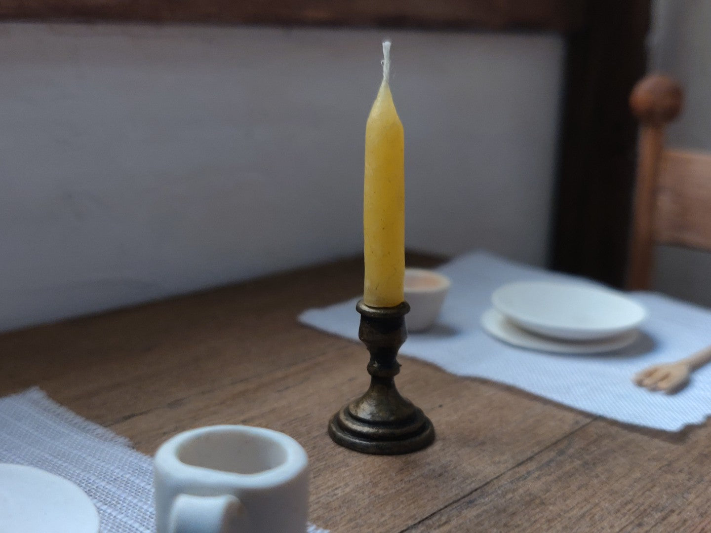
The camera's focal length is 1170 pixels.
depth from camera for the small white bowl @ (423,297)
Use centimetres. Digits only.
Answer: 16.1
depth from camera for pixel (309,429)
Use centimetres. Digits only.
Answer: 13.6
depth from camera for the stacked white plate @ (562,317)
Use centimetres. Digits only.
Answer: 16.9
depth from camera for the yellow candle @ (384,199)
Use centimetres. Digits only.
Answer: 12.5
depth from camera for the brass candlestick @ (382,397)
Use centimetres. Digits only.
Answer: 13.3
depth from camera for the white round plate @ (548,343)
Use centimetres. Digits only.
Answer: 15.9
